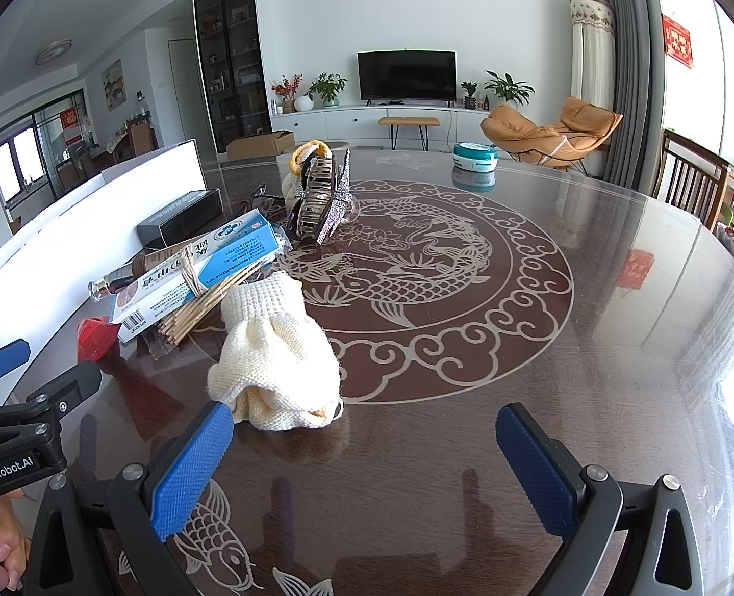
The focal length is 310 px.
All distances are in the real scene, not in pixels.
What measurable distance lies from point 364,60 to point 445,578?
3231mm

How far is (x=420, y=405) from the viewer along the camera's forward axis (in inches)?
6.00

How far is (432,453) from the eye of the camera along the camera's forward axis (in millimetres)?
131

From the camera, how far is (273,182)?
1.508ft

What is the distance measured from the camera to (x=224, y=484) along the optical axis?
4.72 inches

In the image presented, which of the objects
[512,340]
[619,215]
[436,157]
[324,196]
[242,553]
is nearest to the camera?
[242,553]

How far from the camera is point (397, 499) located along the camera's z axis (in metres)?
0.115

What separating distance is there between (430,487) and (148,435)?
0.517ft

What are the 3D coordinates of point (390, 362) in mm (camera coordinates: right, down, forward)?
(14, 37, 176)

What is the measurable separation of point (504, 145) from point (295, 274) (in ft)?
6.007

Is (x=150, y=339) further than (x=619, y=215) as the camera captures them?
No

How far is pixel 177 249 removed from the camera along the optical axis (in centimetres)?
23.2

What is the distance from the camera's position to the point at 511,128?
1.745 metres

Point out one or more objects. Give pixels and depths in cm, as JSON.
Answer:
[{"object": "cream knitted glove", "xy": [276, 357], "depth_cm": 12.6}, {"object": "dark glossy table", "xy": [587, 372], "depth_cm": 15.5}]

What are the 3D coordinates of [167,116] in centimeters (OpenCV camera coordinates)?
(-287.6, -270.4, 333.2)

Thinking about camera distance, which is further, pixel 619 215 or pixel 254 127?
pixel 254 127

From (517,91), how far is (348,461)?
9.905ft

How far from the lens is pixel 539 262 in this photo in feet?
0.809
